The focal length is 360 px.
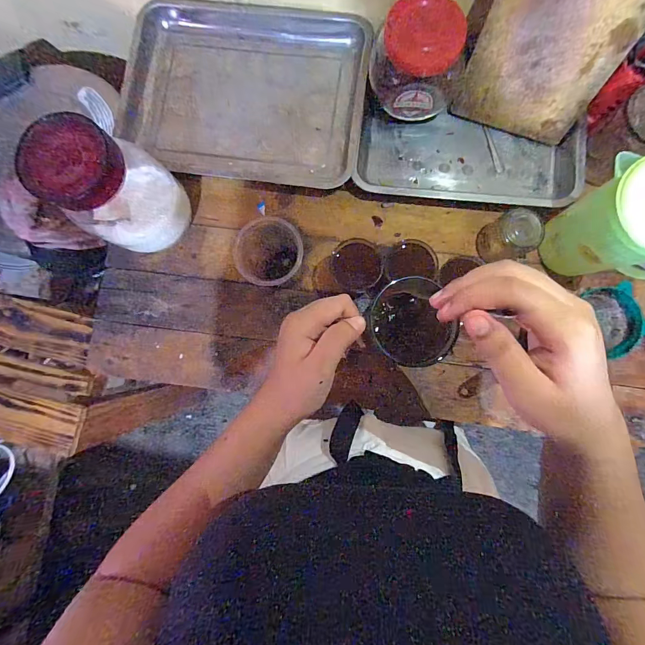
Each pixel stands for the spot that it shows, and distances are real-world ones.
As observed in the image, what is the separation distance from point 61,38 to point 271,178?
1.998 feet

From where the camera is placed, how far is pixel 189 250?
60.6 centimetres

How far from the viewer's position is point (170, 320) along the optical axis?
60.1cm

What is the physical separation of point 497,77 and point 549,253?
0.874 feet

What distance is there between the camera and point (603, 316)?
43.4 cm

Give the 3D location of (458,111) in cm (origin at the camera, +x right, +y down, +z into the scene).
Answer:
(22.0, -34.1, 55.5)

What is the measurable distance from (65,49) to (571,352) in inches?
42.84

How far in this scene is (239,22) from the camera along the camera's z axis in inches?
24.08

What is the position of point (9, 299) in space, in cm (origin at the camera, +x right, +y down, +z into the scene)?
(-65.5, -5.1, 80.9)

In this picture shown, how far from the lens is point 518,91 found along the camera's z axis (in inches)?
19.57

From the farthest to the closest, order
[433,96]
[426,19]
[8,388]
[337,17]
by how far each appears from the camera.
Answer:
[8,388] > [337,17] > [433,96] > [426,19]

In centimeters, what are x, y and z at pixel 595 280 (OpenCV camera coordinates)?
(43.5, -6.8, 54.5)

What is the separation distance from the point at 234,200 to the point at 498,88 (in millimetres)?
440

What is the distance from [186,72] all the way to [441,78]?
0.429m

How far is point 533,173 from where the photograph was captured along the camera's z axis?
54.5 cm

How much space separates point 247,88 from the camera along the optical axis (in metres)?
0.607

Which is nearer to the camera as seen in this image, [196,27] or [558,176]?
[558,176]

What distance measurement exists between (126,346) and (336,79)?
55.6 cm

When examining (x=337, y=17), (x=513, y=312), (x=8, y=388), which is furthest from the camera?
(x=8, y=388)

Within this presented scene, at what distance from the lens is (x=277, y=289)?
1.913 ft

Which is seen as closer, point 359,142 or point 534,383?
point 534,383

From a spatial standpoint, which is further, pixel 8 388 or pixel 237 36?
pixel 8 388

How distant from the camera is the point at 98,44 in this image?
774 millimetres
